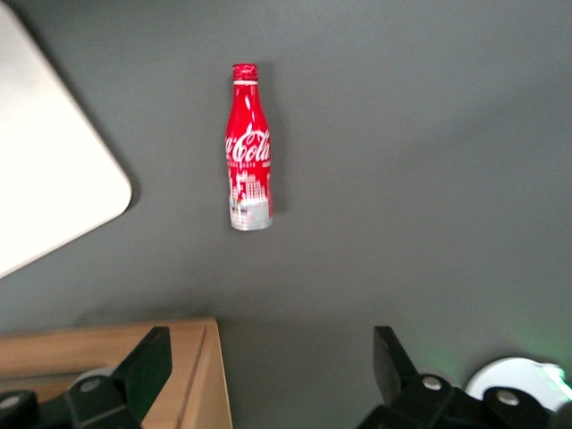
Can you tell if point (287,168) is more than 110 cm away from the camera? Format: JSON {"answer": false}
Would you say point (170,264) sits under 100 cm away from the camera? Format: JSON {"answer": true}
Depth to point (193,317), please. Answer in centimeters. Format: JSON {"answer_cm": 49.6}
